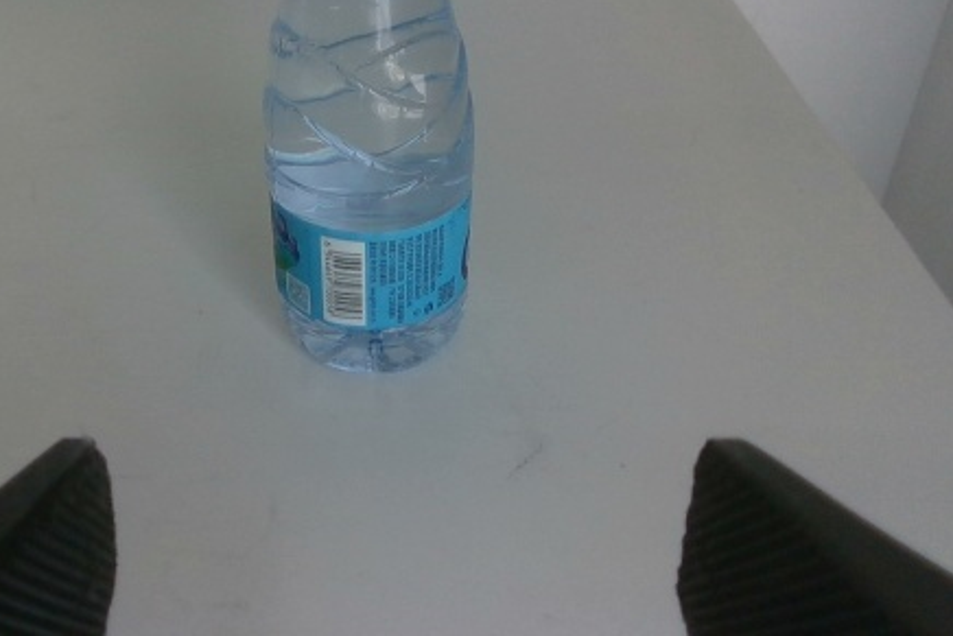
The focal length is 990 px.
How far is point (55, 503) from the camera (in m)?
0.098
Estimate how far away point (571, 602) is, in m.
0.258
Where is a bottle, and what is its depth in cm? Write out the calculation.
Position in the image: (366, 99)
Edge pixels: (265, 110), (471, 110)
Span in the image = 471 - 265 = 206 px
Physical span ≈ 6.1 cm
Depth = focal length × physical span / span in the image = 990 × 6.1 / 206 = 29.3 cm
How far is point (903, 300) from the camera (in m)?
0.359
